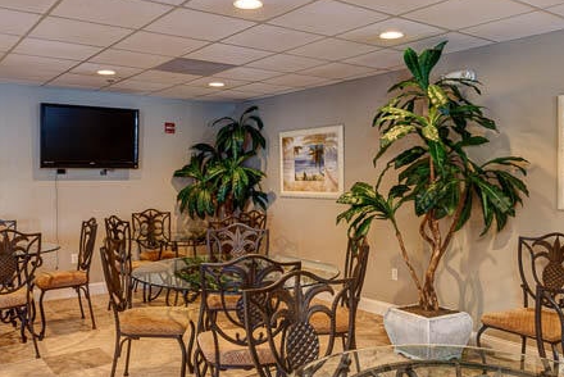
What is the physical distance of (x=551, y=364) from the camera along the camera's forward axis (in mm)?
2412

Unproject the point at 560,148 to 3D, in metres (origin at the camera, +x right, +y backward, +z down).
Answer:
(1.99, -3.83, -0.29)

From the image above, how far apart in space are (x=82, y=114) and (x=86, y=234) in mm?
1541

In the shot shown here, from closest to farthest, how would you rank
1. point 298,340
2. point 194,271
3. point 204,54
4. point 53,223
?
point 298,340, point 194,271, point 204,54, point 53,223

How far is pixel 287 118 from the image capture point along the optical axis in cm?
650

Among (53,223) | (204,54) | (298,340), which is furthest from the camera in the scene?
(53,223)

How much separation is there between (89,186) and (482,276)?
14.7ft

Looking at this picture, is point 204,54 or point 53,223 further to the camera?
point 53,223

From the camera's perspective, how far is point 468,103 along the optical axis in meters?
4.31

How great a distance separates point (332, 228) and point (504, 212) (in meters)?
2.34

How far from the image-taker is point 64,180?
6125 mm

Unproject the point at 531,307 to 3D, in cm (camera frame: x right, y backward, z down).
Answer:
(185, -399, 88)

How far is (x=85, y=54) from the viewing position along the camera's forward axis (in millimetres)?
4318

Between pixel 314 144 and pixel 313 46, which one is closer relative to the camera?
pixel 313 46

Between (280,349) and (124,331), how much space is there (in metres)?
1.22

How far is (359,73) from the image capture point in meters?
5.30

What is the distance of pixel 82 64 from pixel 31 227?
7.24 feet

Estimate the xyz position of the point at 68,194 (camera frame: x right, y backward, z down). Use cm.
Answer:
(-253, -615, 7)

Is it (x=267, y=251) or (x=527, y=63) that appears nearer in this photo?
(x=527, y=63)

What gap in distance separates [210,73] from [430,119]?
7.64 feet

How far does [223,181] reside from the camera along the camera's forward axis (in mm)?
6401

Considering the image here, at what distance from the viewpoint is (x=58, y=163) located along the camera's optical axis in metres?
5.95

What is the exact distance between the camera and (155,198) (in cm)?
683
